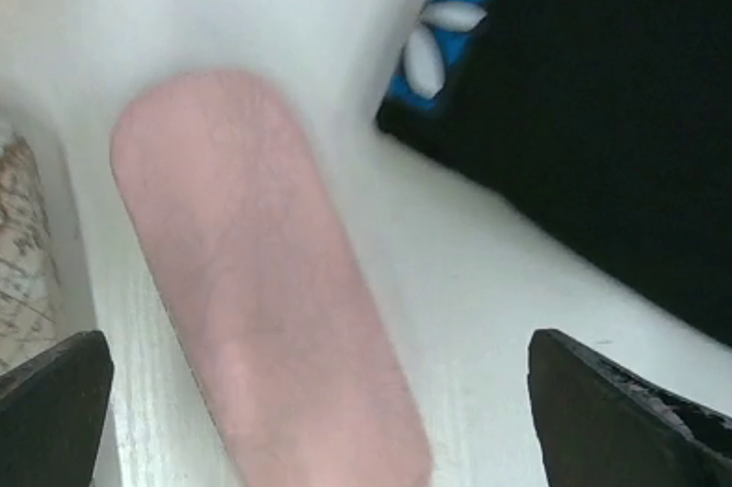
Query: right shift needed to reach the black cloth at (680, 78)?
Result: Yes
Query: the pink case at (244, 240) less than 160 millimeters from the end effector fingertips
Result: Yes
Query: Project the fingertip-to-black cloth vector onto the approach axis: how long is it? Roughly is fine.
Result: 120 millimeters
